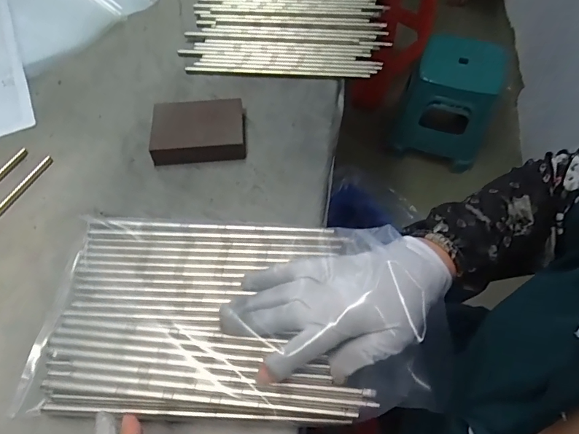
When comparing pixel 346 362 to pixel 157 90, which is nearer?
pixel 346 362

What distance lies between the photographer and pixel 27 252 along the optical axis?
37.0 cm

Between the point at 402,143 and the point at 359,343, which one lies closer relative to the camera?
the point at 359,343

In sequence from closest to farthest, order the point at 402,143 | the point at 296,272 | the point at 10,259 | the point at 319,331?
the point at 319,331
the point at 296,272
the point at 10,259
the point at 402,143

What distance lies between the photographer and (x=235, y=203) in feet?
1.33

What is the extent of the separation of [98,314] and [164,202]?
12.4cm

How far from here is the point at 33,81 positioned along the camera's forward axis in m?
0.51

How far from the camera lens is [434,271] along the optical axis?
12.07 inches

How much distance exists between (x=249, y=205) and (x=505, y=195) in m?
0.23

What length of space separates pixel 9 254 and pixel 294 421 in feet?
0.98

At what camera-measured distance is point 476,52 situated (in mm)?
1292

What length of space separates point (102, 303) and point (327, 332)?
19.0 centimetres

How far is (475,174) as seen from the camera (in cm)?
147.9

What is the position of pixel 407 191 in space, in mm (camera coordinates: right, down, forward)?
(431, -92, 1526)

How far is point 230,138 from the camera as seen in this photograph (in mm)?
426

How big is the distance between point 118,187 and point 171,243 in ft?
0.33

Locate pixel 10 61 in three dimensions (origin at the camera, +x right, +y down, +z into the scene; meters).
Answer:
(-0.359, -0.199, 0.521)

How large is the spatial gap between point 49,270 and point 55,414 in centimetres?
12.8

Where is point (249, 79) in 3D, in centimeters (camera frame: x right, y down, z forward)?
(-5.1, -17.0, 51.1)

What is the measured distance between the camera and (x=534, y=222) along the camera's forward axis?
33.2 centimetres

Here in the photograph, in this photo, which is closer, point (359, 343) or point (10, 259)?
point (359, 343)

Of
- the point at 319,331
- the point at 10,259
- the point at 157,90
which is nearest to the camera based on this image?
the point at 319,331

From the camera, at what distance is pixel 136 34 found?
0.56m
